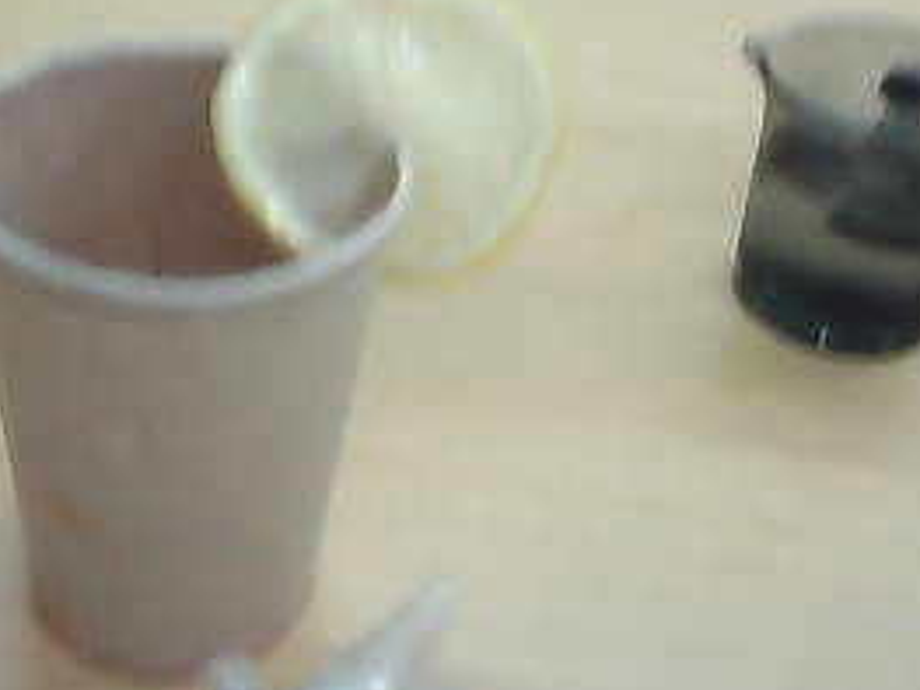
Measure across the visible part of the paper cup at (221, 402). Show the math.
True size ≈ 11.0 cm
Edge pixels: (142, 44), (275, 642)
Size in the image = √((275 - 142)² + (642 - 44)²) = 613 px
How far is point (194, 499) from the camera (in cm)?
25.7
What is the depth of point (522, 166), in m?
0.267
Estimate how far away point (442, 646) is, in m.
0.291
